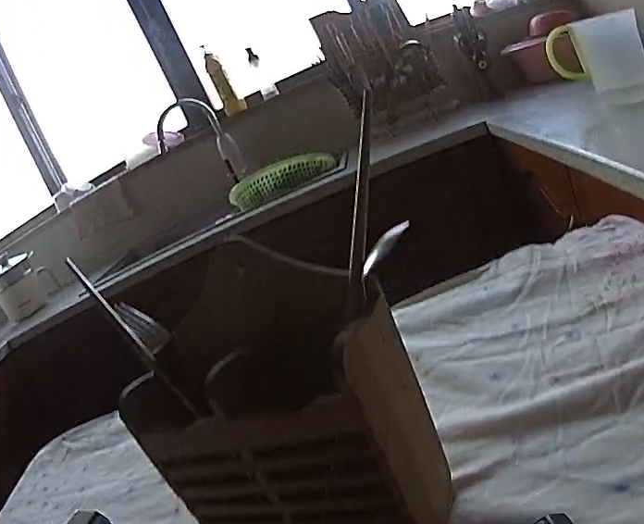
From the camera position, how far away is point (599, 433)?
0.921 feet

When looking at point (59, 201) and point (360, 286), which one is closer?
point (360, 286)

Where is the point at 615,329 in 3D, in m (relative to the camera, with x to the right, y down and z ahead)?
(0.209, 0.041, 0.365)

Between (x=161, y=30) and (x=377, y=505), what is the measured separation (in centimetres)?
182.7

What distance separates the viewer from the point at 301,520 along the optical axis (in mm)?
266

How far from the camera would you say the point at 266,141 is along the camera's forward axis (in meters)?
1.681

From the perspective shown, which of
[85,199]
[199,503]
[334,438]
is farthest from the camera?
[85,199]

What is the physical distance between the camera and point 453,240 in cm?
122.4

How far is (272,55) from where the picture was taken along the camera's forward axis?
176.5cm

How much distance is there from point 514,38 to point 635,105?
0.883 metres

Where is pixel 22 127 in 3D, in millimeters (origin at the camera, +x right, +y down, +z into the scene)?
(-1085, -535, 1856)

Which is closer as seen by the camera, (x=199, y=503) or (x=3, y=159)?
(x=199, y=503)

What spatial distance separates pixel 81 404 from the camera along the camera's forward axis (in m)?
1.438

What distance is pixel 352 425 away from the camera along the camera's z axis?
22.8cm

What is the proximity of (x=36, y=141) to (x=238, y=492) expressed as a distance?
197.5 centimetres

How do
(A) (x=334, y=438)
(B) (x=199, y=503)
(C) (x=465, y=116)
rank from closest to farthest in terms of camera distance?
(A) (x=334, y=438)
(B) (x=199, y=503)
(C) (x=465, y=116)

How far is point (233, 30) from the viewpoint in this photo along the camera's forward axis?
1748 millimetres

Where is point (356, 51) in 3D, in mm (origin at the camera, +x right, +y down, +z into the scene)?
(95, -588, 1506)

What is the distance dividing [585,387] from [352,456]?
168 millimetres

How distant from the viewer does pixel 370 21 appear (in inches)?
59.44

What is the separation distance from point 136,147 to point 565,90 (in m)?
1.324

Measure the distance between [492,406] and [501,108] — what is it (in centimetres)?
100.2

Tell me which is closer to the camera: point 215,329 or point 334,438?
point 334,438
